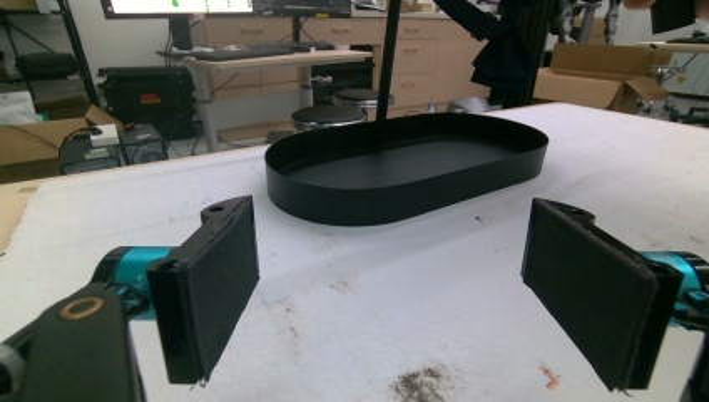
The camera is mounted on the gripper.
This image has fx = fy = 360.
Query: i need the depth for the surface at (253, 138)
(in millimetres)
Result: Close to 2009 millimetres.
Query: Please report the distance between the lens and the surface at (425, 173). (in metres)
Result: About 0.396 metres from the camera.
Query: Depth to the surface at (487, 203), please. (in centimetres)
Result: Somewhere near 33.4 centimetres.
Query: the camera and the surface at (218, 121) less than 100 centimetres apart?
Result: No.
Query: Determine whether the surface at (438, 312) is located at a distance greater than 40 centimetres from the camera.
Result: No.
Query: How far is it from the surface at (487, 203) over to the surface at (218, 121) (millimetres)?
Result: Somewhere around 1925 millimetres.
